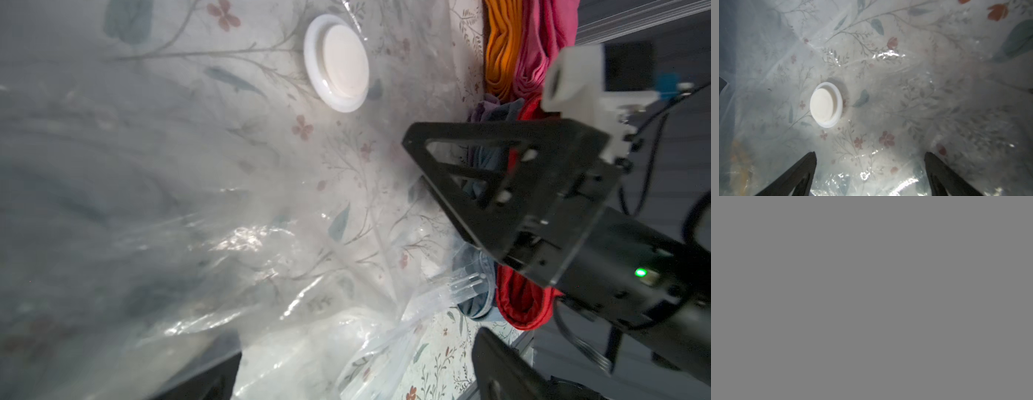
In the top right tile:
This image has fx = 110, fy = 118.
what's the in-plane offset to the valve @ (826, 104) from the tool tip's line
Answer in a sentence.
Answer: Go 6.3 cm left and 1.2 cm up.
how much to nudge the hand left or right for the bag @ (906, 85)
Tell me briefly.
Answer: Best guess: 3.3 cm right.
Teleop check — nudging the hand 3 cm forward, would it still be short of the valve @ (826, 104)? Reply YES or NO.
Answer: YES
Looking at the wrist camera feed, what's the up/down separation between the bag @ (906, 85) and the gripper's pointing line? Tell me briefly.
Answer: 4.8 cm up relative to the gripper axis.
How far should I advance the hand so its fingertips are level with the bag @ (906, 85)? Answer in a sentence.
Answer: The bag @ (906, 85) is 4.1 cm ahead.
